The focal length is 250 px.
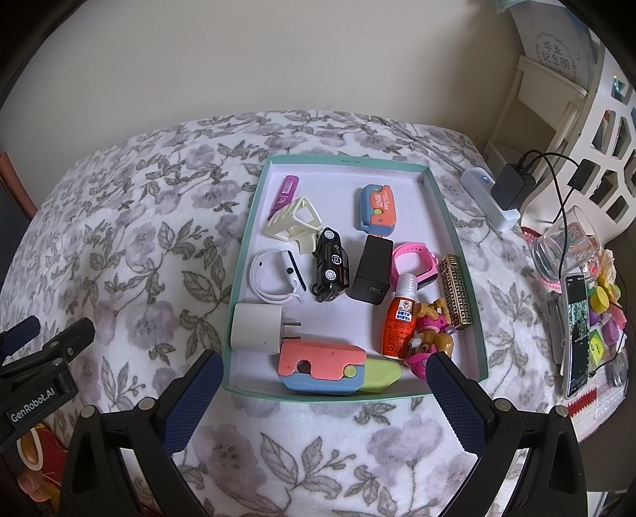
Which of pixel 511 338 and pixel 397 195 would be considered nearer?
pixel 511 338

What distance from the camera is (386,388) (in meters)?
0.19

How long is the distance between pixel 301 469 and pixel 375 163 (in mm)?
366

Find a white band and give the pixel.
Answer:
[270,278]

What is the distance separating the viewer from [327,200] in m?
0.30

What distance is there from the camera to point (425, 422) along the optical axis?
180mm

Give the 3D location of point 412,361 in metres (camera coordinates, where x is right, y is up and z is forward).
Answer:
(0.070, -0.063, 0.175)

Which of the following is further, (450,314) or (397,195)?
(397,195)

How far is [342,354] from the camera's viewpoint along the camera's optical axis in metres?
0.19

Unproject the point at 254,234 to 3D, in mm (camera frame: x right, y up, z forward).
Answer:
(-75, 51, 259)

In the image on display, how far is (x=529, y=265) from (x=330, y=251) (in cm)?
30.2

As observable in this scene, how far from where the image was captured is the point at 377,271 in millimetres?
204

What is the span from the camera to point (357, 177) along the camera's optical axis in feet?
1.06

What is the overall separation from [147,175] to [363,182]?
388mm

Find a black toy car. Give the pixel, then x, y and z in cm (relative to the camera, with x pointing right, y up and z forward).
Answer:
(332,265), at (0.9, 1.3, 21.5)

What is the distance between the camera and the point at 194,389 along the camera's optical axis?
0.244ft

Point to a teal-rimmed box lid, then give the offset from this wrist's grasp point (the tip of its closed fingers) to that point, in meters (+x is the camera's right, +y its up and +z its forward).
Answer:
(350,158), offset (0.037, 0.203, 0.176)

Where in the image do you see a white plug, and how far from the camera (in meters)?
(257, 328), 0.191 meters

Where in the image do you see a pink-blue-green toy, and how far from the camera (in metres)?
(330, 368), 0.184 metres

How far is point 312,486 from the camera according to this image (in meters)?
0.15

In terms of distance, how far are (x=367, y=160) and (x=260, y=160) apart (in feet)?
0.53

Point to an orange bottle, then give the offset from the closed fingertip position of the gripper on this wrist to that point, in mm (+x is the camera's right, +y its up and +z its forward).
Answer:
[400,318], offset (64, 4, 68)

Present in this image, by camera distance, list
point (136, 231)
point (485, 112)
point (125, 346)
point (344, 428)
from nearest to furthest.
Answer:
point (344, 428)
point (125, 346)
point (136, 231)
point (485, 112)
